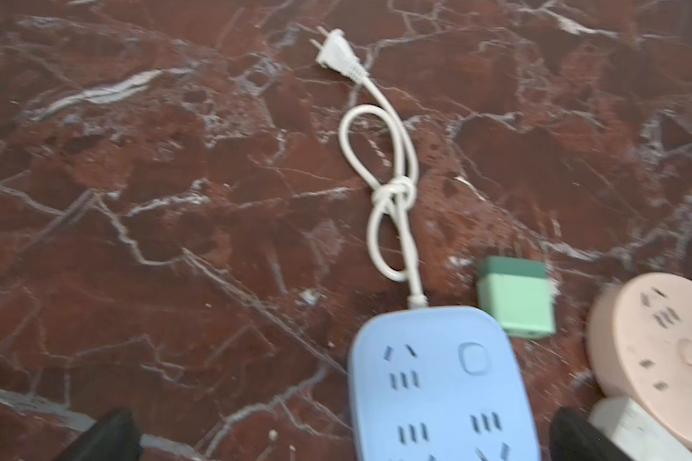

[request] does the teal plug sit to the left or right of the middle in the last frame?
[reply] right
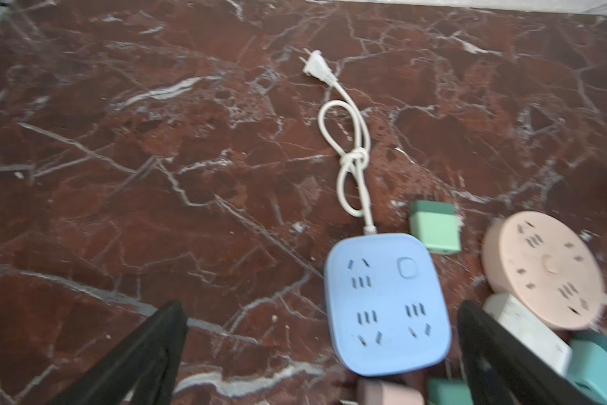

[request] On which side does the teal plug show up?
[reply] right
